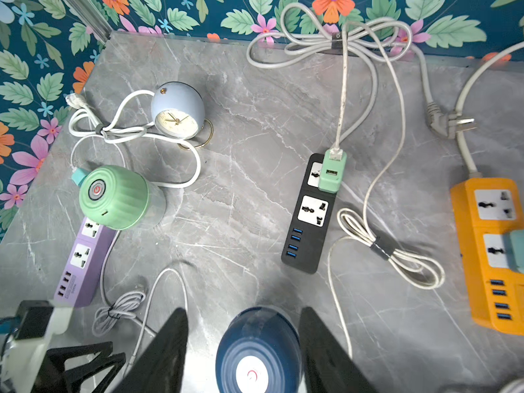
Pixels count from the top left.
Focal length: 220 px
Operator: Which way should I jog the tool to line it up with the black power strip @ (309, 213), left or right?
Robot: right
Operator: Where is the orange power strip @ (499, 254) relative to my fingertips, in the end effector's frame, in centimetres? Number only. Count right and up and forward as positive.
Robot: 29, -8, 13
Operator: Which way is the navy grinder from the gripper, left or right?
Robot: right
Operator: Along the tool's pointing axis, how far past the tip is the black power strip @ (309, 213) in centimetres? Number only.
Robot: 20
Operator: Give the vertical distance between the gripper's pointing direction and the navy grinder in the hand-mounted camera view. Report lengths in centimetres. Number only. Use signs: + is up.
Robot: -13
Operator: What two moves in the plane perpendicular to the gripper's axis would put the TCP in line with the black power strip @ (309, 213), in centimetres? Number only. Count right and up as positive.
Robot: 10, -7
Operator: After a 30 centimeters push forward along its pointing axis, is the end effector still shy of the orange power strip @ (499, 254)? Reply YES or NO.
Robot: NO
